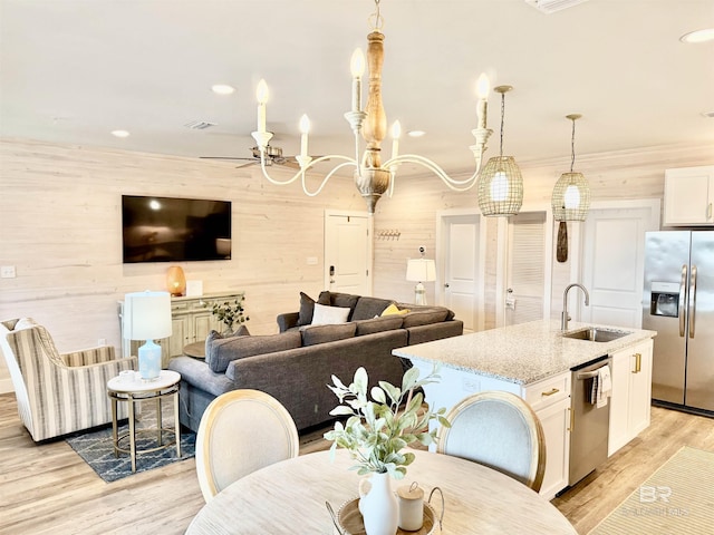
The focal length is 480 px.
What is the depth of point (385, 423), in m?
1.25
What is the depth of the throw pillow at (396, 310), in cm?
518.8
